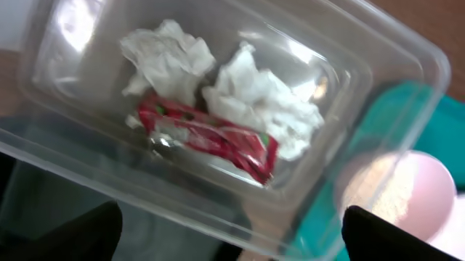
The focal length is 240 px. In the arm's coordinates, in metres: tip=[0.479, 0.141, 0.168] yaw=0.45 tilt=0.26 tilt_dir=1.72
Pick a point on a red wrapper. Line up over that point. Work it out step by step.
Red wrapper: pixel (202, 131)
Spot straight below the gripper: (221, 139)
Error right in the image ≈ -0.018 m
Error up in the image ≈ 0.007 m
Image right, in the arm's axes = (cos(yaw), sin(yaw)) = (cos(0.45), sin(0.45)) = (0.900, 0.435)
Image up, in the arm's axes = (-sin(yaw), cos(yaw)) = (-0.435, 0.900)
Move = error right * image right + error up * image up = -0.018 * (0.900, 0.435) + 0.007 * (-0.435, 0.900) = (-0.019, -0.002) m
Goal = tip + move = (0.479, 0.141) + (-0.019, -0.002) = (0.460, 0.139) m
Length of the move = sqrt((-0.019)^2 + (-0.002)^2) = 0.019 m
Already lined up (within 0.02 m)? 0.019 < 0.02, so yes
